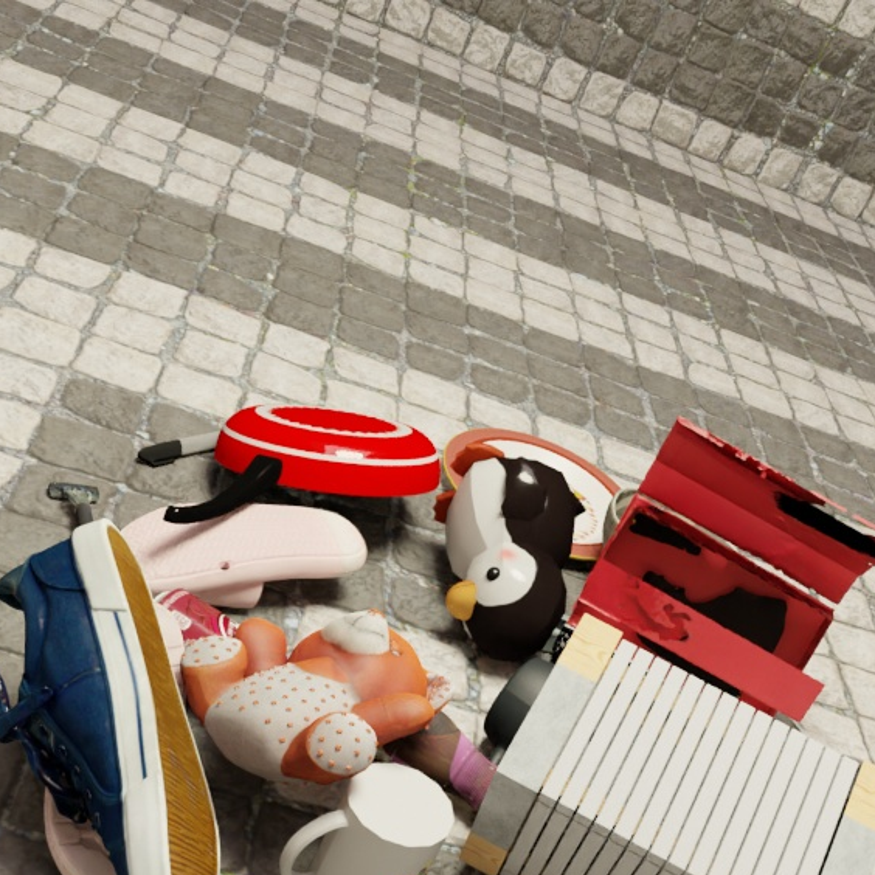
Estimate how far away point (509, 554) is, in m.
1.214
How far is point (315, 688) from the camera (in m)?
0.950
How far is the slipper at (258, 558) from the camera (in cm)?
119.7
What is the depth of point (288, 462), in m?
1.228
